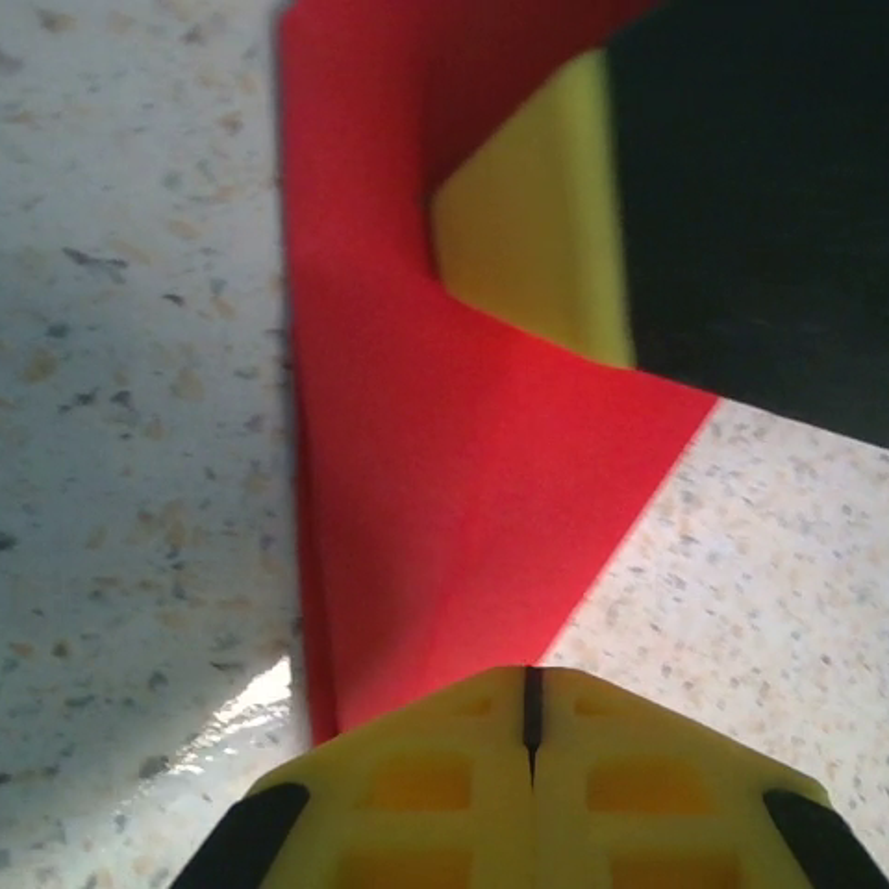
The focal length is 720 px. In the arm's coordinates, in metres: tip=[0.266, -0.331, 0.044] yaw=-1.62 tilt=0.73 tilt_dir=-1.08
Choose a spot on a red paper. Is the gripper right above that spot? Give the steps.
Red paper: pixel (462, 462)
Going straight down, the gripper lands at: (419, 635)
Gap right in the picture ≈ 0.008 m
Gap up in the picture ≈ 0.028 m
Picture right, in the arm's axes = (cos(yaw), sin(yaw)) = (cos(-1.62), sin(-1.62)) = (-0.049, -0.999)
Picture up, in the arm's axes = (-sin(yaw), cos(yaw)) = (0.999, -0.049)
Move = gap right × picture right + gap up × picture up = 0.008 × (-0.049, -0.999) + 0.028 × (0.999, -0.049) = (0.028, -0.009) m
Goal = tip + move = (0.266, -0.331) + (0.028, -0.009) = (0.294, -0.340) m
Length of the move = √(0.028² + (-0.009)²) = 0.029 m
Lined up (within 0.02 m)? 0.029 ≥ 0.02, so no
